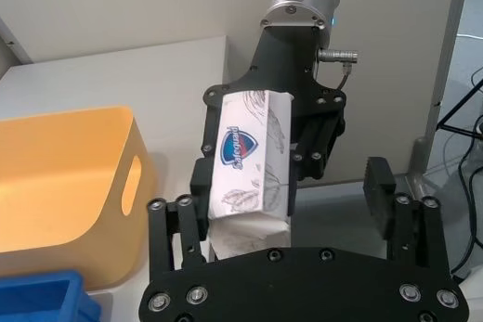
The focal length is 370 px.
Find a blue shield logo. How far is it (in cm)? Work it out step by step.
Position in the image: (239, 145)
Edge pixels: (225, 163), (245, 133)
Size in the image = √((245 − 225)² + (163 − 133)²) = 36 px
Physical size ≈ 1.4 cm
Distance = focal length × physical size ÷ size in the image = 370 × 1.4 ÷ 36 = 14.4 cm
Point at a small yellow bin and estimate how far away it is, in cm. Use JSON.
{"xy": [70, 175], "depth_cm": 57.9}
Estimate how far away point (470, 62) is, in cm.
196.6
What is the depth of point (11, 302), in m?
0.404
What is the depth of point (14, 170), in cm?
56.6
